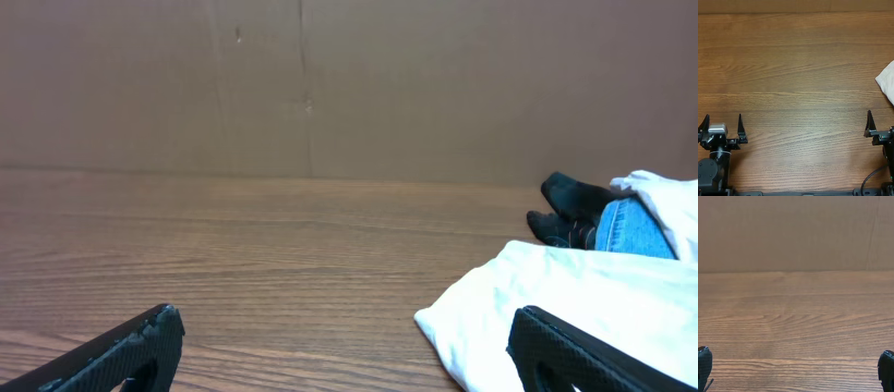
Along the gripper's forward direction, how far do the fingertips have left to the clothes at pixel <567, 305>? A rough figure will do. Approx. 0.16 m.
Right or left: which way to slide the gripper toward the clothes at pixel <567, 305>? Right, judging by the image.
